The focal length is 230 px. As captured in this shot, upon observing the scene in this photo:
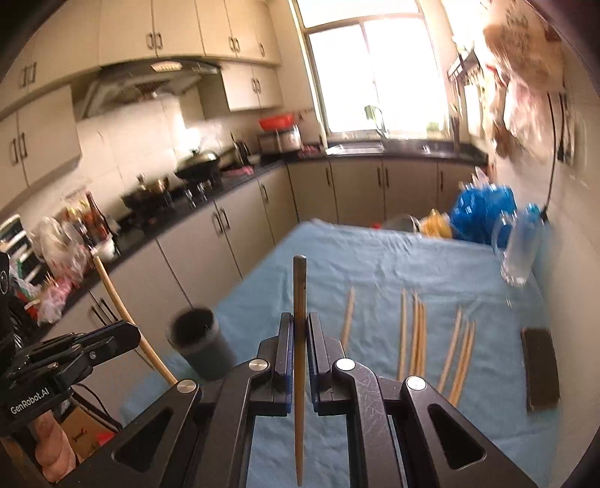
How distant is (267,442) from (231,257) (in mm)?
1183

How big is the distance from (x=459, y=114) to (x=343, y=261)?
1644mm

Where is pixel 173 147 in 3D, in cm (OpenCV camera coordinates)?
(-89.0, -80.7, 135.3)

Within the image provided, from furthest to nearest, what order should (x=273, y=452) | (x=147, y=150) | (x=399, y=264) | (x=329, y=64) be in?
1. (x=329, y=64)
2. (x=147, y=150)
3. (x=399, y=264)
4. (x=273, y=452)

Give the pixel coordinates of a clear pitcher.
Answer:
(519, 248)

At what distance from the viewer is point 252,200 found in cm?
142.2

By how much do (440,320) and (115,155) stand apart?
1.695 metres

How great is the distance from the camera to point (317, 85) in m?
1.713

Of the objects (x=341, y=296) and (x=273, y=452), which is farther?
(x=341, y=296)

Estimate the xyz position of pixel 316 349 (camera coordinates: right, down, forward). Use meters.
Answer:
(0.008, 0.037, 0.089)

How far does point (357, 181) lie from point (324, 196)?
0.302m

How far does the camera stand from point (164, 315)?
0.958m

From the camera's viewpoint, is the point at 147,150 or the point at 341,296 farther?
the point at 147,150

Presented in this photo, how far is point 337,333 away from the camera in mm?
369

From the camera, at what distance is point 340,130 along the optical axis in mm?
1930

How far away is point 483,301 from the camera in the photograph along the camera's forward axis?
1.100 ft

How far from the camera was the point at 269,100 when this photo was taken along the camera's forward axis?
1720mm

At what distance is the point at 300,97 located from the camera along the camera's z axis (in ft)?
5.852
